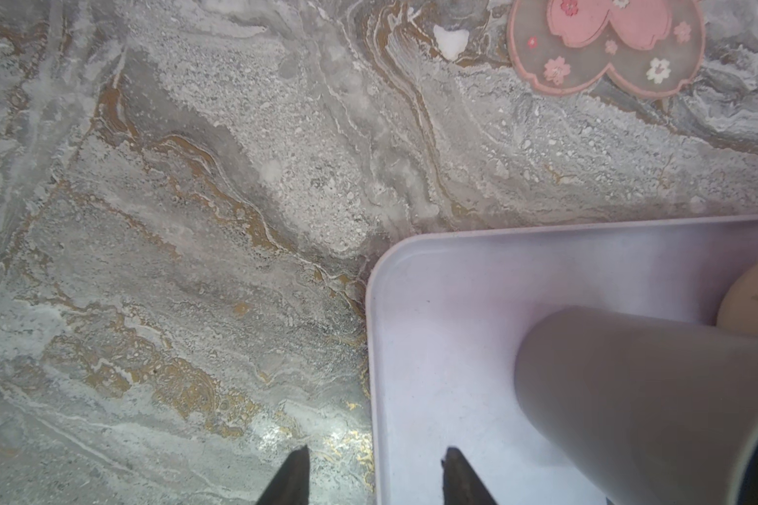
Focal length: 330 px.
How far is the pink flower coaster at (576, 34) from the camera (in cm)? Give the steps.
Physical size ≈ 12.3 cm
Edge pixels: (508, 44), (704, 44)
Size in the image = 704 - 508 = 196 px
Depth = focal length · physical size / size in the image = 330 · 12.3 / 196 = 20.7 cm
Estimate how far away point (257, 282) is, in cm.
18.9
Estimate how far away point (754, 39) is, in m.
0.202
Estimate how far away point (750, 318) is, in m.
0.166
